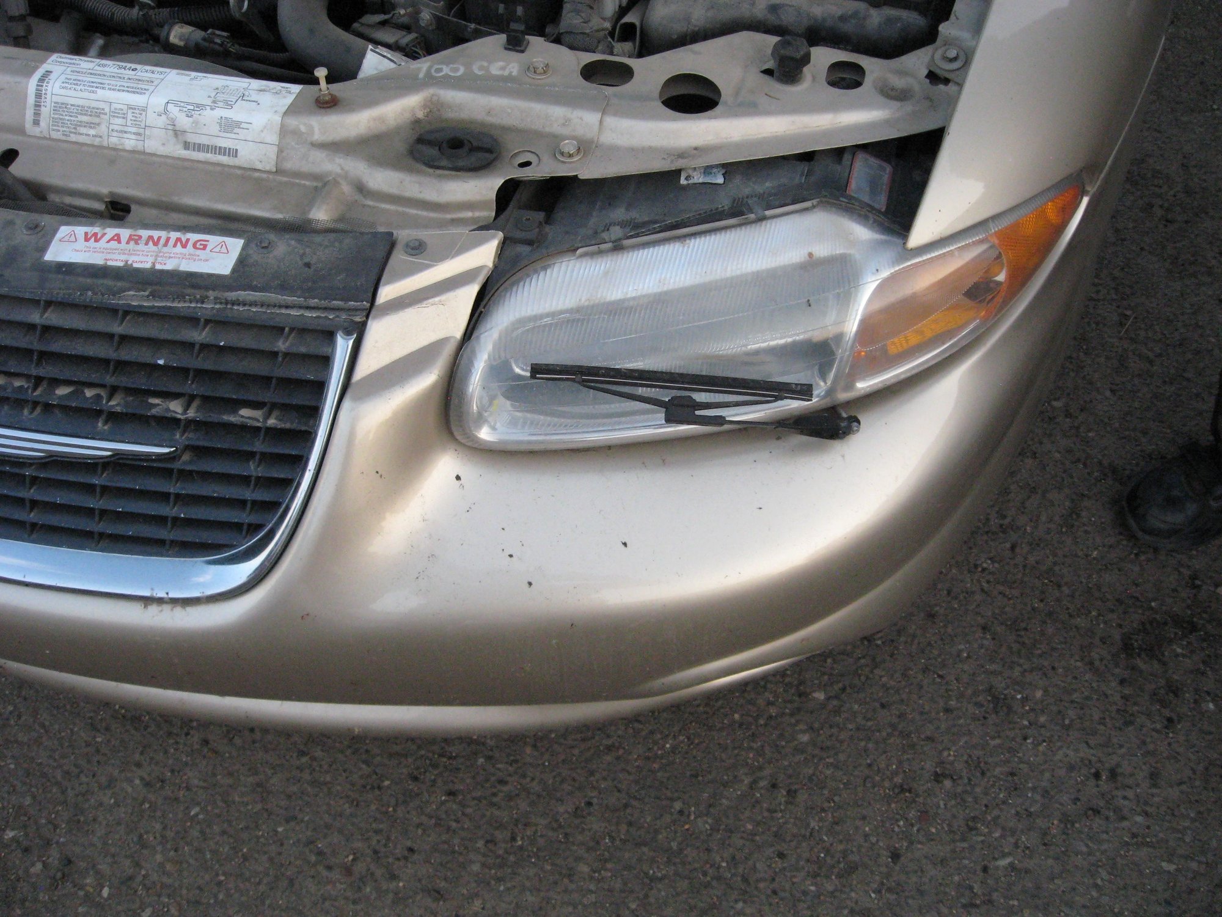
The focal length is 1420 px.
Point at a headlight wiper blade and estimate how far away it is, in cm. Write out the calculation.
Position in the image: (704, 385)
Endpoints: (530, 368), (860, 422)
Size in pixels = √((860 - 530)² + (422 - 368)²) = 334 px
Physical size ≈ 28.8 cm
Depth = focal length × physical size / size in pixels = 1420 × 28.8 / 334 = 122.4 cm
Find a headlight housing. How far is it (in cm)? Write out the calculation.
Position in the image: (738, 314)
Endpoints: (454, 378), (1075, 211)
Size in pixels = √((1075 - 454)² + (378 - 211)²) = 643 px
Physical size ≈ 56.9 cm
Depth = focal length × physical size / size in pixels = 1420 × 56.9 / 643 = 125.7 cm
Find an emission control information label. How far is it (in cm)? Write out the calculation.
Position in the image: (157, 110)
Endpoints: (25, 95), (277, 125)
Size in pixels = √((277 - 25)² + (125 - 95)²) = 254 px
Physical size ≈ 26.3 cm
Depth = focal length × physical size / size in pixels = 1420 × 26.3 / 254 = 147.0 cm
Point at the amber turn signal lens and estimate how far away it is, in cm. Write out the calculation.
Position in the image: (955, 292)
Endpoints: (850, 370), (1080, 202)
Size in pixels = √((1080 - 850)² + (370 - 202)²) = 285 px
Physical size ≈ 25.3 cm
Depth = focal length × physical size / size in pixels = 1420 × 25.3 / 285 = 126.1 cm
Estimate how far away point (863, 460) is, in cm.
124.3
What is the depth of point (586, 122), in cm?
140.8
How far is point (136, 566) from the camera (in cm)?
126.0
